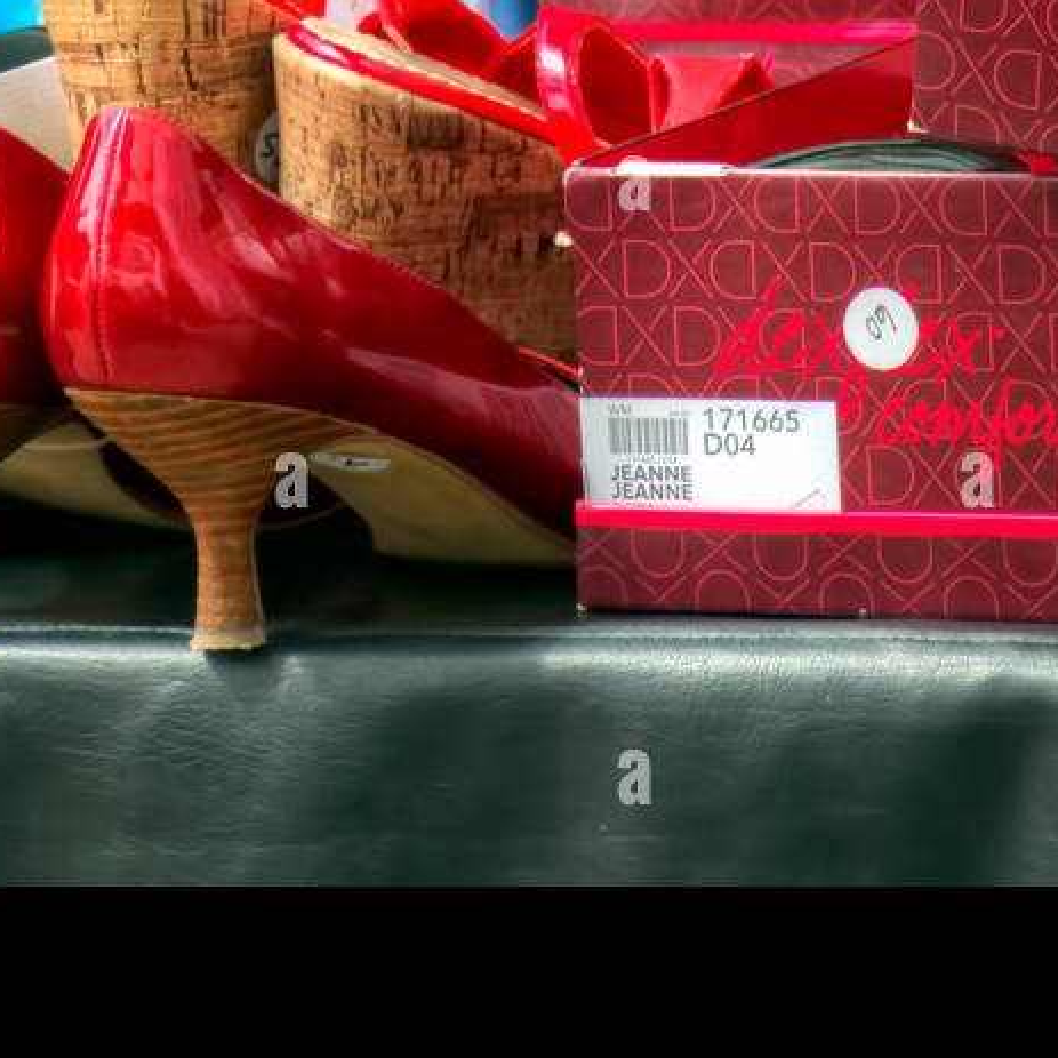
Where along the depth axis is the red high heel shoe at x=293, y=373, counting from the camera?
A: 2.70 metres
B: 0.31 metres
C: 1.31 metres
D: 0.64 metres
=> C
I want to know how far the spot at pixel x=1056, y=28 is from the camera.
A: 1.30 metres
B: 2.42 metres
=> A
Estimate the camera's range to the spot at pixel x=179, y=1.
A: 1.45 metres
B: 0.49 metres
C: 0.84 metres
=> A
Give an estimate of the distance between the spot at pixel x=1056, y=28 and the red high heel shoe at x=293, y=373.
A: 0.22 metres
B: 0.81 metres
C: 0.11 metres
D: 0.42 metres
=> A
